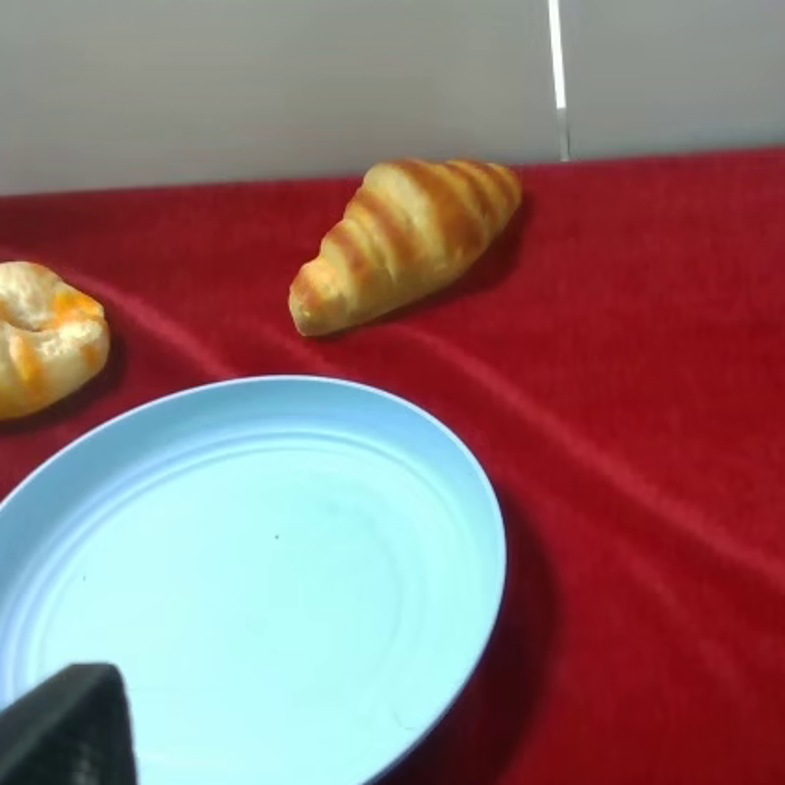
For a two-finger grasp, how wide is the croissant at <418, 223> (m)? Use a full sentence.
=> The real-world width of the croissant at <418, 223> is close to 0.07 meters.
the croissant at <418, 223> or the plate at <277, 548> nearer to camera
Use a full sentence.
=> Of the croissant at <418, 223> and the plate at <277, 548>, the camera is closer to the plate.
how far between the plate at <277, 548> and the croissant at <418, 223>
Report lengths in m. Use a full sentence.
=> The real-world distance between the plate at <277, 548> and the croissant at <418, 223> is approximately 0.19 meters.
